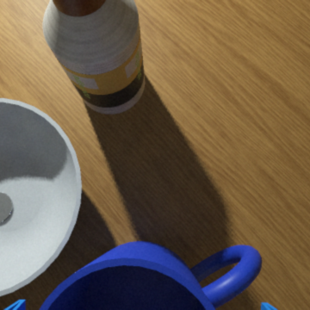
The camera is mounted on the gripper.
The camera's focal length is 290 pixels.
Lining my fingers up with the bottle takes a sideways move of 2.5 centimeters to the left.
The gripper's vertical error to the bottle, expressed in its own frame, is 12.7 centimeters up.
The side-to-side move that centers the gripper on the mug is 0.9 centimeters to the right.
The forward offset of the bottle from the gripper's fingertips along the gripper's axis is 3.1 centimeters.
